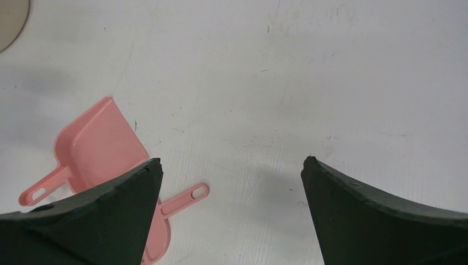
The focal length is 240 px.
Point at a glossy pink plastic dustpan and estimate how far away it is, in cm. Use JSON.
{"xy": [100, 151], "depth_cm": 40.9}
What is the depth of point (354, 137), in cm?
30.7
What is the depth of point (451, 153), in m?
0.276
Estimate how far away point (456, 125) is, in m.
0.280
